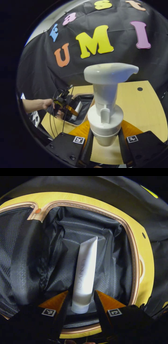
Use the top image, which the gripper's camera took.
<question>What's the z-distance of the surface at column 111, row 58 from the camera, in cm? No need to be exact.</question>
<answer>about 67 centimeters</answer>
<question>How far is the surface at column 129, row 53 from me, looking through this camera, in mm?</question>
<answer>about 555 millimeters</answer>
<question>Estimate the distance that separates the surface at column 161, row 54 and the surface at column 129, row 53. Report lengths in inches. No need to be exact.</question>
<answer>about 14 inches</answer>
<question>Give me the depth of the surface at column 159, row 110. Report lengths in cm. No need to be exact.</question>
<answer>about 29 centimeters</answer>
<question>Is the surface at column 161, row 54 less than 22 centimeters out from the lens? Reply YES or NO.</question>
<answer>NO</answer>
